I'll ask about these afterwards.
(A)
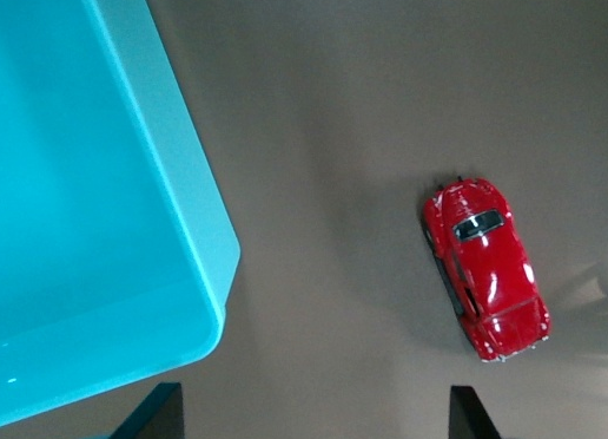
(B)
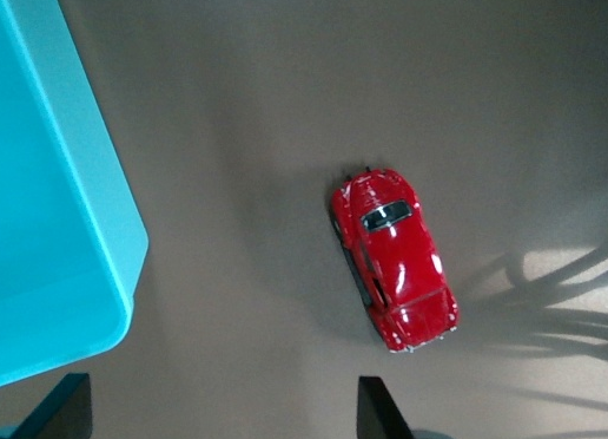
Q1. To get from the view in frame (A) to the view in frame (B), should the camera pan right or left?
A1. right

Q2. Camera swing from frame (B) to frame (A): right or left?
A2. left

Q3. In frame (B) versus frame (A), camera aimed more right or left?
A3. right

